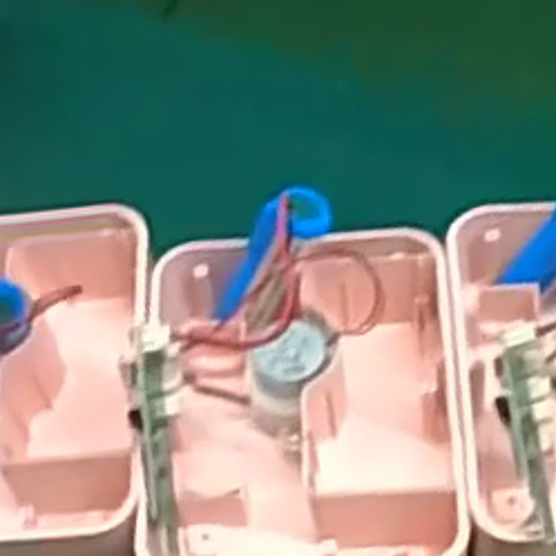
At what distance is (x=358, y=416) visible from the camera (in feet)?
1.472

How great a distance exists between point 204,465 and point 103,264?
0.267 feet

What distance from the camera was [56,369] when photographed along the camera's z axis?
46.7cm

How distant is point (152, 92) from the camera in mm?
602

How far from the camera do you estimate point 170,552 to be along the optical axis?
1.283ft

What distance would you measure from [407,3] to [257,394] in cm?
32.1

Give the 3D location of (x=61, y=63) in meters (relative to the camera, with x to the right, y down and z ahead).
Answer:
(-0.095, -0.094, 0.597)

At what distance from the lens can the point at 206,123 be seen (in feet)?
1.977

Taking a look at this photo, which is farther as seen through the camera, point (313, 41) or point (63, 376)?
point (313, 41)

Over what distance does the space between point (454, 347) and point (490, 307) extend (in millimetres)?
36

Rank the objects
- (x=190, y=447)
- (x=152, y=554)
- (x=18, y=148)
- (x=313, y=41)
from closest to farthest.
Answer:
(x=152, y=554), (x=190, y=447), (x=18, y=148), (x=313, y=41)

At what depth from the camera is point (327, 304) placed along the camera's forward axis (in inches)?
17.76

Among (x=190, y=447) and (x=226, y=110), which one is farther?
(x=226, y=110)

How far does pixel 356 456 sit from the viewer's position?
0.443 m

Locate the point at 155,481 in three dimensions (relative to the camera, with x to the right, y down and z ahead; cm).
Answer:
(-3.7, 6.1, 39.5)

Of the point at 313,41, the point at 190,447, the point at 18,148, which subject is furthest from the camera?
the point at 313,41

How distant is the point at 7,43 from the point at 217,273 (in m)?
0.196

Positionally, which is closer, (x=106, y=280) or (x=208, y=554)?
(x=208, y=554)

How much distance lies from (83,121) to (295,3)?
0.526 ft

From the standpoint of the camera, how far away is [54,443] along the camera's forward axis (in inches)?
17.83

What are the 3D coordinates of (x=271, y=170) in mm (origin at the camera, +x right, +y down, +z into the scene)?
(-3, -48, 603)

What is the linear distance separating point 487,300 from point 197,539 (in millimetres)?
128

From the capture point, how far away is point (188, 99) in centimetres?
60.3
